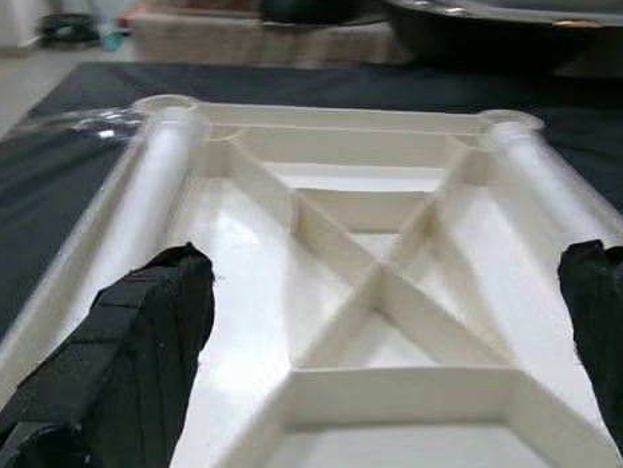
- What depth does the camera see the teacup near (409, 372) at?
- No teacup in this image
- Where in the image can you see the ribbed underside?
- (366, 280)
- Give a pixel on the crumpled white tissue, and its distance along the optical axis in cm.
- Not in view
